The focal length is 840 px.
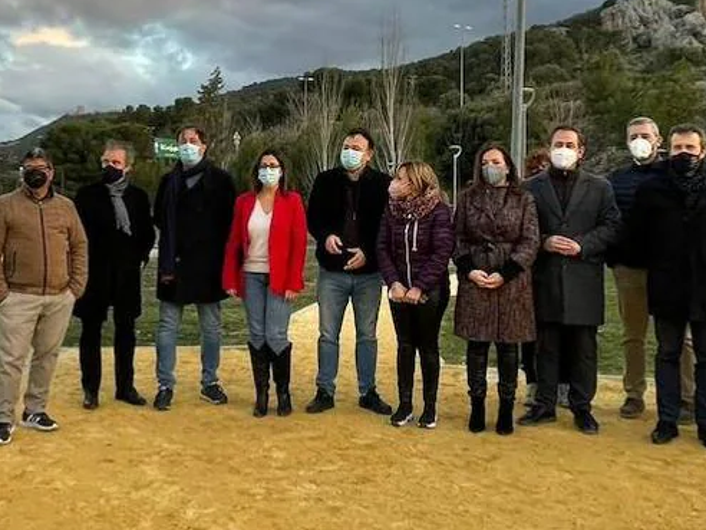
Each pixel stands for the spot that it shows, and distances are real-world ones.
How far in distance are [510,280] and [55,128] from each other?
127ft

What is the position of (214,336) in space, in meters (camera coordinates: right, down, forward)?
(-1.05, 0.53, 6.34)

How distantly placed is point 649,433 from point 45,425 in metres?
3.95

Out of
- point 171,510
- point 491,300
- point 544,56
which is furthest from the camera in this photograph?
point 544,56

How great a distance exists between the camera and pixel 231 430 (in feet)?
18.7

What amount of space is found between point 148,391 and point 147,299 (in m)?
8.90

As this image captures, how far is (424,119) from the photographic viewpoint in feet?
135

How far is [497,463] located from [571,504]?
665mm

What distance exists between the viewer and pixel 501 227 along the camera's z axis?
5.83 metres

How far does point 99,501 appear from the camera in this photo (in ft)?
13.7

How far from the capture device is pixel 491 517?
441cm

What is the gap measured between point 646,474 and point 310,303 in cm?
860

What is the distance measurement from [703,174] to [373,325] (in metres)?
2.31

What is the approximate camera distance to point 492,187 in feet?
19.5

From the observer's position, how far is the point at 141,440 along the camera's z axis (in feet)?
17.5

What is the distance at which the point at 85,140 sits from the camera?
38.0 meters

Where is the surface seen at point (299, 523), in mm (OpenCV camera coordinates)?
(-283, 1195, 4134)

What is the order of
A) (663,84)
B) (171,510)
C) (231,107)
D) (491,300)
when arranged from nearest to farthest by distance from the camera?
(171,510), (491,300), (663,84), (231,107)

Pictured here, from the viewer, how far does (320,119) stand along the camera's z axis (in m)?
37.0

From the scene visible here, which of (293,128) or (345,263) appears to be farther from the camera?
(293,128)

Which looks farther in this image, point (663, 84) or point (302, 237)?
point (663, 84)

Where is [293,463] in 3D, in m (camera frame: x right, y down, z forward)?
(-0.38, 1.12, 5.04)

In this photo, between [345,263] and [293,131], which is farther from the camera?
[293,131]
